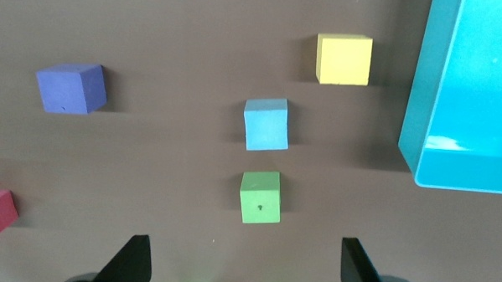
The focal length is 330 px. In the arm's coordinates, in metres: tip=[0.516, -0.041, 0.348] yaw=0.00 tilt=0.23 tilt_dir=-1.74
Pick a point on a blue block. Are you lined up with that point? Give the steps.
Blue block: pixel (265, 115)
Where the gripper would land: (269, 88)
Error right in the picture ≈ -0.005 m
Error up in the picture ≈ -0.024 m
Picture right, in the arm's axes = (cos(yaw), sin(yaw)) = (cos(0.00), sin(0.00)) = (1.000, 0.000)
Picture up, in the arm's axes = (-sin(yaw), cos(yaw)) = (0.000, 1.000)
Move = error right * picture right + error up * picture up = -0.005 * (1.000, 0.000) + (-0.024) * (0.000, 1.000) = (-0.005, -0.024) m
Target = tip + move = (0.516, -0.041) + (-0.005, -0.024) = (0.511, -0.065) m
Distance to move = sqrt((-0.005)^2 + (-0.024)^2) = 0.025 m
Lined up (within 0.02 m)? 0.025 >= 0.02, so no
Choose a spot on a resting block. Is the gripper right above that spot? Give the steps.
Resting block: pixel (71, 88)
Where the gripper would land: (269, 88)
Error right in the picture ≈ -0.271 m
Error up in the picture ≈ 0.014 m
Picture right, in the arm's axes = (cos(yaw), sin(yaw)) = (cos(0.00), sin(0.00)) = (1.000, 0.000)
Picture up, in the arm's axes = (-sin(yaw), cos(yaw)) = (0.000, 1.000)
Move = error right * picture right + error up * picture up = -0.271 * (1.000, 0.000) + 0.014 * (0.000, 1.000) = (-0.271, 0.014) m
Target = tip + move = (0.516, -0.041) + (-0.271, 0.014) = (0.245, -0.027) m
Distance to move = sqrt((-0.271)^2 + 0.014^2) = 0.271 m
Lined up (within 0.02 m)? 0.271 >= 0.02, so no
